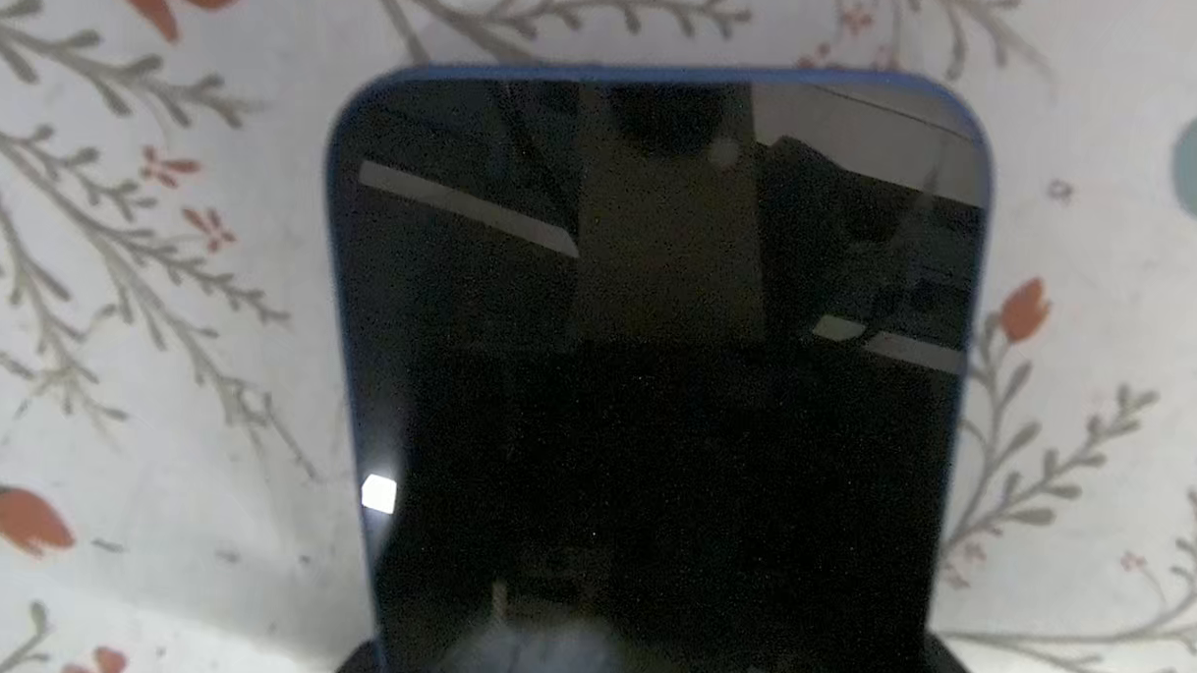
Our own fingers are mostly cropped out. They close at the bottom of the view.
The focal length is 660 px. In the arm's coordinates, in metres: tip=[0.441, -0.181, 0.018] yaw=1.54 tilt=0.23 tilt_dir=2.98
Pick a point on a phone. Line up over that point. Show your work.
Phone: pixel (545, 260)
Spot straight below the gripper: (640, 669)
Error right in the picture: about -0.011 m
Error up in the picture: about 0.059 m
Picture right, in the arm's axes = (cos(yaw), sin(yaw)) = (cos(1.54), sin(1.54)) = (0.031, 1.000)
Picture up, in the arm's axes = (-sin(yaw), cos(yaw)) = (-1.000, 0.031)
Move = error right * picture right + error up * picture up = -0.011 * (0.031, 1.000) + 0.059 * (-1.000, 0.031) = (-0.059, -0.009) m
Goal = tip + move = (0.441, -0.181) + (-0.059, -0.009) = (0.382, -0.190) m
Distance to move = sqrt((-0.059)^2 + (-0.009)^2) = 0.060 m
Lined up before moving (within 0.02 m)? 0.060 >= 0.02, so no
